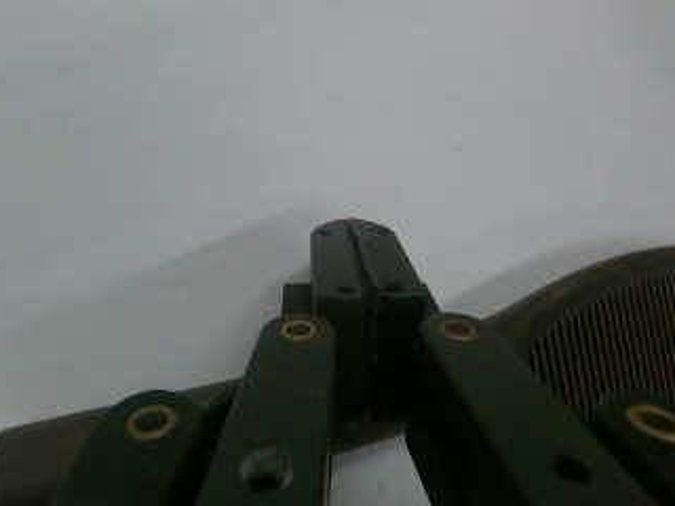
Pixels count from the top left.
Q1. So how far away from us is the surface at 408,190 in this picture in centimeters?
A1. 13 cm

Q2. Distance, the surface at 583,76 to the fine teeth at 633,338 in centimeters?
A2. 10 cm

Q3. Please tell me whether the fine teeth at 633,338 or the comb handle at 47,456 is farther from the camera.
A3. the fine teeth

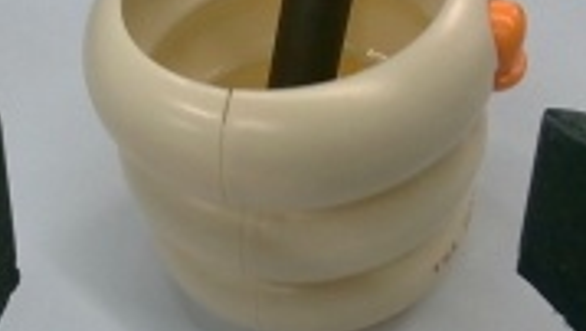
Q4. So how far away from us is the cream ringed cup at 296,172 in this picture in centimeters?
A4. 15 cm

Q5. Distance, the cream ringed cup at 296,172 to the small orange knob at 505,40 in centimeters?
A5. 6 cm

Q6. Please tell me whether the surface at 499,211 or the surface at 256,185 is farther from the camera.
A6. the surface at 499,211

